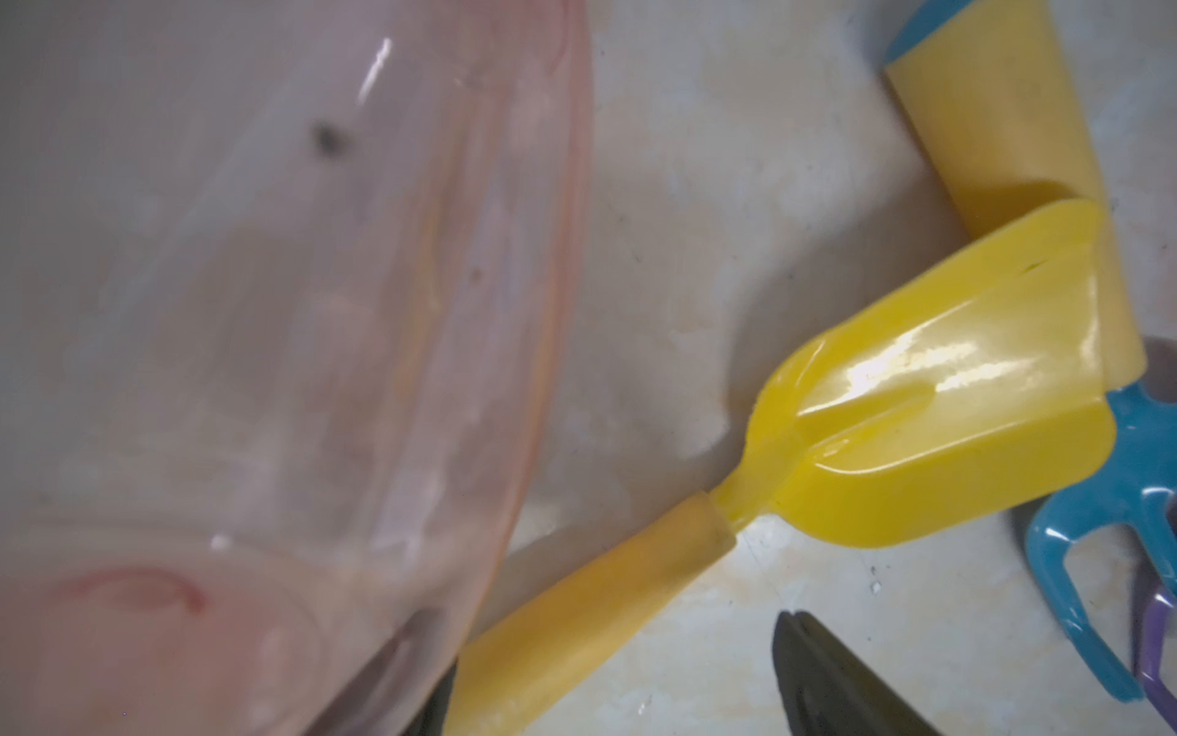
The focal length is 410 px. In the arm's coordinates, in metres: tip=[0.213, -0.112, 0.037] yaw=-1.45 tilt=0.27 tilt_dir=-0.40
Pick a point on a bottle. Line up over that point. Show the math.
Bottle: at (254, 319)
Where the gripper would land: (592, 560)
Offset right in the image: about -0.077 m
Offset up in the image: about 0.064 m
Image right, in the arm's axes = (cos(yaw), sin(yaw)) = (cos(-1.45), sin(-1.45)) = (0.121, -0.993)
Image up, in the arm's axes = (-sin(yaw), cos(yaw)) = (0.993, 0.121)
Move = offset right * image right + offset up * image up = -0.077 * (0.121, -0.993) + 0.064 * (0.993, 0.121) = (0.054, 0.084) m
New position = tip + move = (0.213, -0.112) + (0.054, 0.084) = (0.267, -0.028) m
Distance to move = sqrt(0.054^2 + 0.084^2) = 0.100 m
Lined up to begin with (within 0.02 m)? 0.100 >= 0.02, so no
